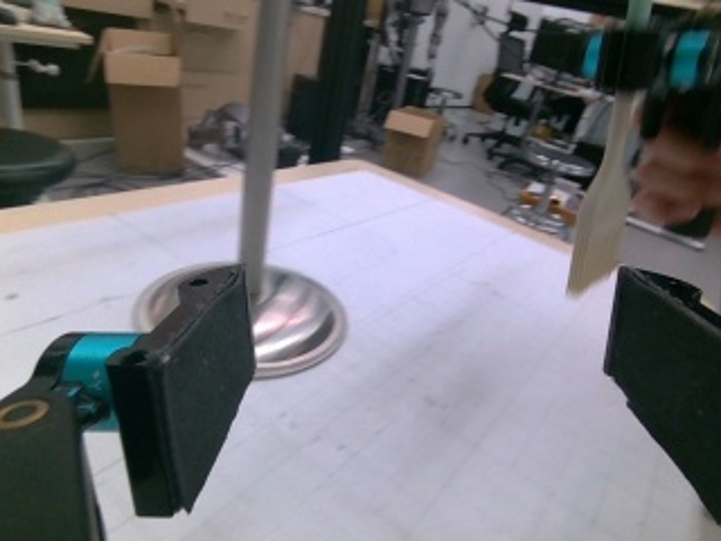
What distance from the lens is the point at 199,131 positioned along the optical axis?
265.8cm

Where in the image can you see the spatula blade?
[598, 222]

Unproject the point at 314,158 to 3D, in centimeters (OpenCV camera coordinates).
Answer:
(-14.6, -35.8, 158.1)

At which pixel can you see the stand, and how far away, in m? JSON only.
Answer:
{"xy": [266, 136], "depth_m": 0.305}

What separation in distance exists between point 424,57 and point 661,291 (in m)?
4.056

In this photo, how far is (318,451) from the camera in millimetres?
266

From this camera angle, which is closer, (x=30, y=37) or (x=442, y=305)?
(x=442, y=305)

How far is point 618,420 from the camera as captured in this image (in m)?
0.337

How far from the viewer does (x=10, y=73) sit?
1.678 m

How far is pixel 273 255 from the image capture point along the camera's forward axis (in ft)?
1.493

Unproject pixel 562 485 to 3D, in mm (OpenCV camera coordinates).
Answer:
(116, 124, 274)

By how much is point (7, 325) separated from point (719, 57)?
38.8 centimetres

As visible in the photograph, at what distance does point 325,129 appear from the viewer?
1.533 m

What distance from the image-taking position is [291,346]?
1.100 feet

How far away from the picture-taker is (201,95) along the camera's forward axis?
2.740 metres

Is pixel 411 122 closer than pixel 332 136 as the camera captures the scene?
No

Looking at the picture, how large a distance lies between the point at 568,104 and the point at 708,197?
385.7cm

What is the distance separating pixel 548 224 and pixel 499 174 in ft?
3.346

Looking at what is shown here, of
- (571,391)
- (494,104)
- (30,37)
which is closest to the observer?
(571,391)
